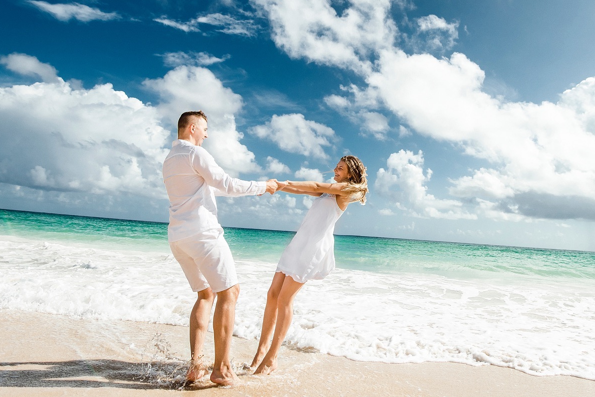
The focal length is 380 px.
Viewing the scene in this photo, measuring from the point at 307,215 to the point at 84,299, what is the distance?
4.29m

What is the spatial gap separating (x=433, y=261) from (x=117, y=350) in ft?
63.0

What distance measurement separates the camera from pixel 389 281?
1108 centimetres

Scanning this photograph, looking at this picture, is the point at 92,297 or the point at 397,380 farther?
the point at 92,297

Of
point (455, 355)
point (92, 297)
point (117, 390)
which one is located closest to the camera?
point (117, 390)

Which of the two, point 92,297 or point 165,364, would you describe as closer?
point 165,364

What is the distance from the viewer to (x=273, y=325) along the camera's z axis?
3.92m

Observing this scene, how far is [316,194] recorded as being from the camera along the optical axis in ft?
13.2

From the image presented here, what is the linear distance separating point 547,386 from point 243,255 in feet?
49.4

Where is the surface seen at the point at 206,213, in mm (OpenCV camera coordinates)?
(-765, 123, 3223)

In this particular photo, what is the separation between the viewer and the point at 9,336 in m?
4.30

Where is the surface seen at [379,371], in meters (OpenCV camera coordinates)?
(0.85, 1.79, 4.03)

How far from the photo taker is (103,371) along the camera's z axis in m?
3.50

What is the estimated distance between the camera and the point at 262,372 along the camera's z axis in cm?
363

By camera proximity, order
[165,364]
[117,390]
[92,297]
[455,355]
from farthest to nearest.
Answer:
1. [92,297]
2. [455,355]
3. [165,364]
4. [117,390]

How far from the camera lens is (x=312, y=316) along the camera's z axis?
6.05 m

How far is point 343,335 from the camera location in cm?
512

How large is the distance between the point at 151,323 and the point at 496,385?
435cm

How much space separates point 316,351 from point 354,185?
6.90 feet

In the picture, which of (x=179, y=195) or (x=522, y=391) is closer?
(x=179, y=195)

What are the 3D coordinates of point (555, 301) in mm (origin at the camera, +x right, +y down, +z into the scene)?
(6201, 2479, 9288)

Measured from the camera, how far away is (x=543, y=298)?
9665 mm

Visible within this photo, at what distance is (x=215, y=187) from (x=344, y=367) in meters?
2.39
